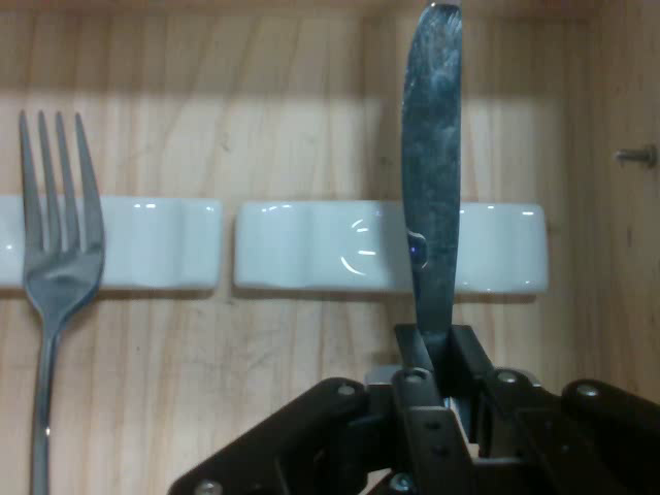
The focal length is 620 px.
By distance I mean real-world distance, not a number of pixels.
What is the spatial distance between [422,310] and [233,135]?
10.9cm

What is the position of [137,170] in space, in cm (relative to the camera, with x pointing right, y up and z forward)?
(-7.4, 2.9, 24.0)

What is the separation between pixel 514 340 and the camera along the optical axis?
23.1 cm

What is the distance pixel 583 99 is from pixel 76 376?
8.53 inches

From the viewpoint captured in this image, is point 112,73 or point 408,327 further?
point 112,73

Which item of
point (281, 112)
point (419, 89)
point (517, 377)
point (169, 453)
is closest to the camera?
point (517, 377)

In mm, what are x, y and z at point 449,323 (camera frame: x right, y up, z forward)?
(34, -22, 180)

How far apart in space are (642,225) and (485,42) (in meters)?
0.096

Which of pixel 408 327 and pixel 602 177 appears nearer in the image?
pixel 408 327

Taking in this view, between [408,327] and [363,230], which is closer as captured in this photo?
[408,327]

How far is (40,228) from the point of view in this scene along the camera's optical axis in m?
0.223

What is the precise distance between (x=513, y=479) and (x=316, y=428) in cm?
3.6

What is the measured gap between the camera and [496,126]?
0.801 ft

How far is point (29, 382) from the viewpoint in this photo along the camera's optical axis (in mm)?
226

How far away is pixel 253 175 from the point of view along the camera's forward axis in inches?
9.47

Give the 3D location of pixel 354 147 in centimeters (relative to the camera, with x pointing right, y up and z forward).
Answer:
(0.9, 3.9, 24.3)

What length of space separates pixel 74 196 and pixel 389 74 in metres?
0.128

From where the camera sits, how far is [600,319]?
228 millimetres

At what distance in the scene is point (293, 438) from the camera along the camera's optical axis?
11.5 centimetres

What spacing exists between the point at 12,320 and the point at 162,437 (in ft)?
0.228

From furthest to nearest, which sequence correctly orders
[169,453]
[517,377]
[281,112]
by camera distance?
1. [281,112]
2. [169,453]
3. [517,377]

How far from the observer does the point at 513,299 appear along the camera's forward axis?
0.233 meters

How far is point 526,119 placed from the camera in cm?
24.4
